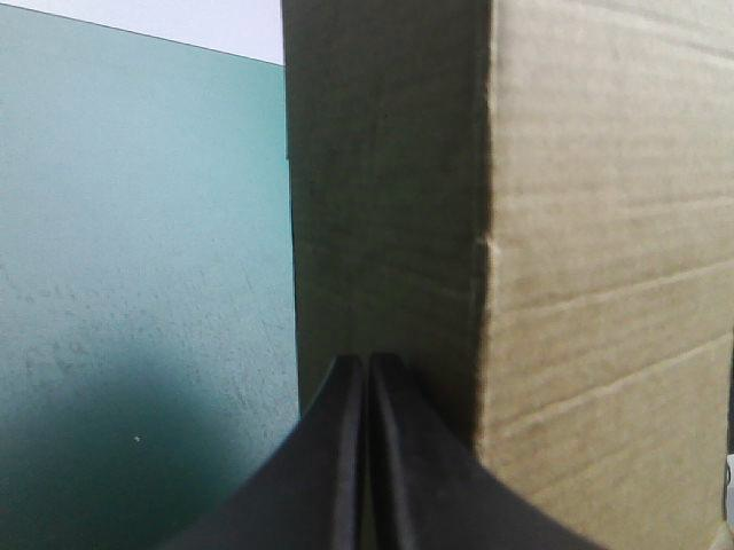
how far away is the brown board near <596, 287> from the camera in this shot
Answer in a sentence.
That's 11 centimetres.

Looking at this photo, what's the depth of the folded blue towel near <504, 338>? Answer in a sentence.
I don't see a folded blue towel.

Not the pixel distance, the real one: how far is point <379, 424> from point <577, 374>? Tell me briefly.
Close to 4 centimetres.

